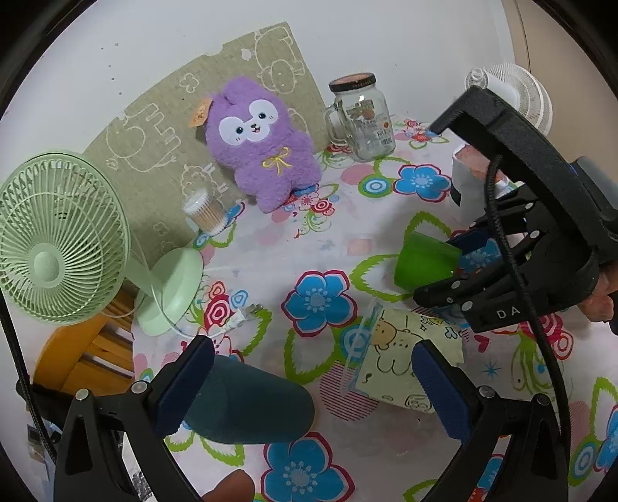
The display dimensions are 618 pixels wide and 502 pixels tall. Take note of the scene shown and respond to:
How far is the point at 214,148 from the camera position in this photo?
0.302 meters

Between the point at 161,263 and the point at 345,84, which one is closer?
the point at 345,84

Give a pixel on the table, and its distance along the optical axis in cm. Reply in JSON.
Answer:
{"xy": [270, 247], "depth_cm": 31.9}

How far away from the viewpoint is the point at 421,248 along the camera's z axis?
17.2 cm

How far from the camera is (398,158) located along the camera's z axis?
33.6 cm

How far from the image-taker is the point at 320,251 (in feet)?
0.923

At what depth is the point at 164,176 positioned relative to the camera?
0.329 m

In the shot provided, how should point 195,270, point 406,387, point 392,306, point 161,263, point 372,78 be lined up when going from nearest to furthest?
point 406,387 → point 392,306 → point 372,78 → point 195,270 → point 161,263

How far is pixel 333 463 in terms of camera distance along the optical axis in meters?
0.147

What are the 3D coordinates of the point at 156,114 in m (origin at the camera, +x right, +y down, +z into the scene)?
(-0.247, -0.247, 0.257)

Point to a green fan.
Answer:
[58, 239]

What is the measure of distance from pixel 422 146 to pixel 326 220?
0.748 feet

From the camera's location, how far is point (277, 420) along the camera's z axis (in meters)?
0.128

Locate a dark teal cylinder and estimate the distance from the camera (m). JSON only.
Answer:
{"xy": [247, 406], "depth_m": 0.107}

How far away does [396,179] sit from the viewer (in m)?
0.307

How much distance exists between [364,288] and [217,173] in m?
0.328

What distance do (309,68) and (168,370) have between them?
0.483 meters

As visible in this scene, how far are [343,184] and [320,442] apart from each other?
0.331 m

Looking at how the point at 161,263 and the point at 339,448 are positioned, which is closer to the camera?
the point at 339,448

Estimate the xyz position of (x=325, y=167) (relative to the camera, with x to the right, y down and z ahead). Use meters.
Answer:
(0.025, -0.178, 0.388)
